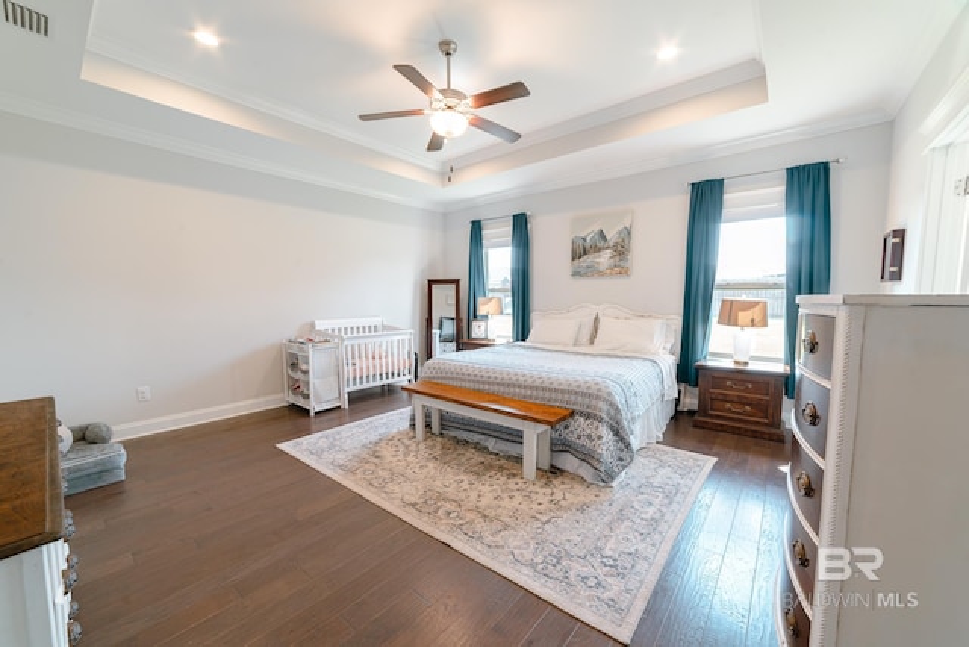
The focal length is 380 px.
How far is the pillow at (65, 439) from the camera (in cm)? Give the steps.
Opposite edges: (62, 424), (64, 454)
Real size ≈ 20.6 cm
Apparent size = sqrt((64 - 62)^2 + (454 - 424)^2) = 30 px
Distance = focal length * real size / apparent size = 380 * 20.6 / 30 = 260.9 cm
